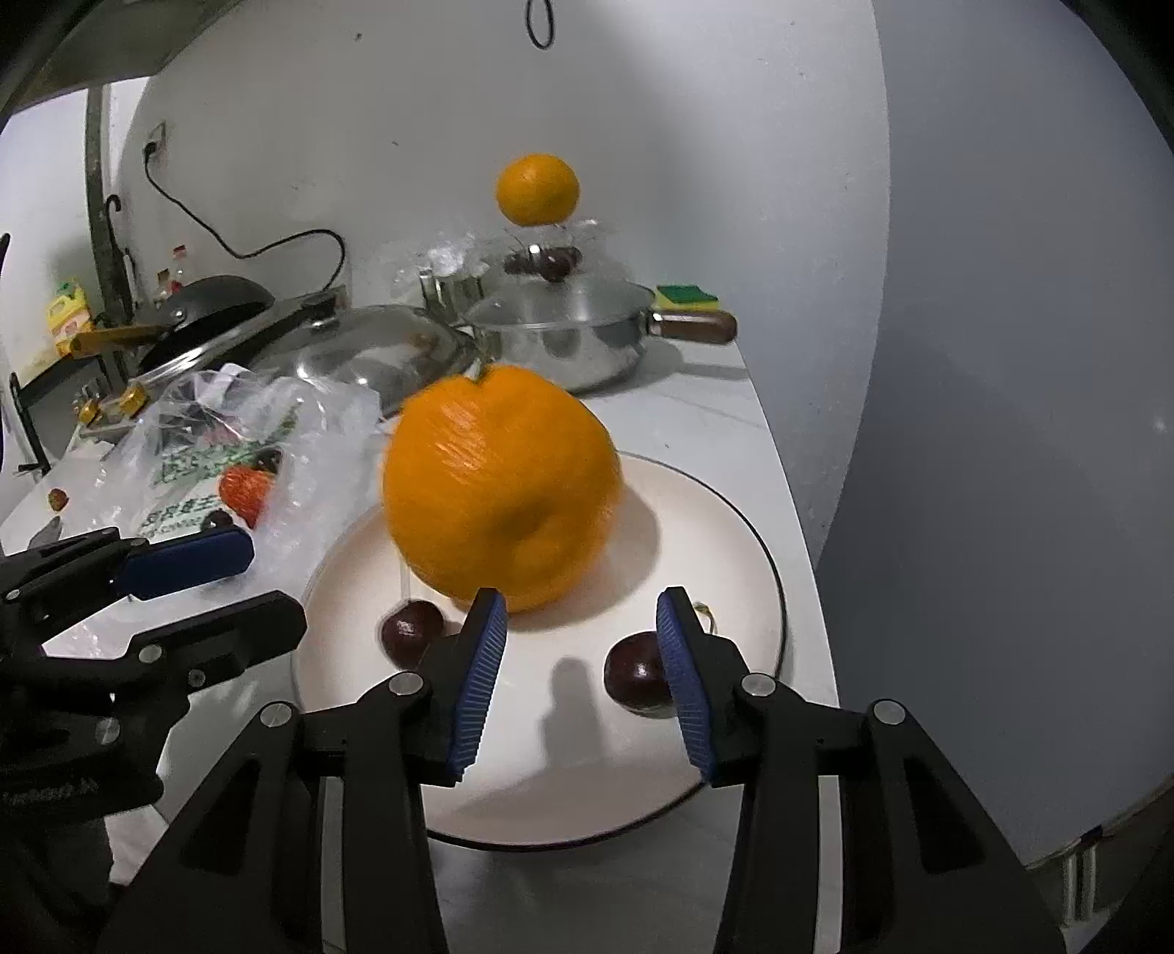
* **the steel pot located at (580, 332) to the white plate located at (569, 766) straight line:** 275 mm.
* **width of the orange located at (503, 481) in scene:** 83 mm.
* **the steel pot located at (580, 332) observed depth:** 315 mm.
